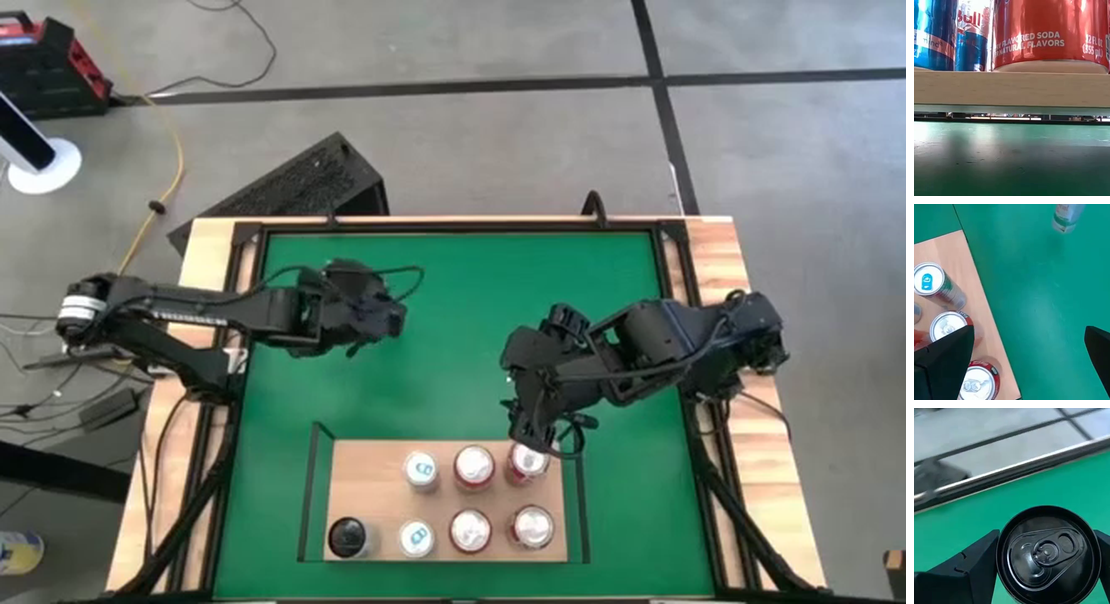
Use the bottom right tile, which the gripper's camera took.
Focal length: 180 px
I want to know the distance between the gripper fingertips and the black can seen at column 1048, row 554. About 19mm.
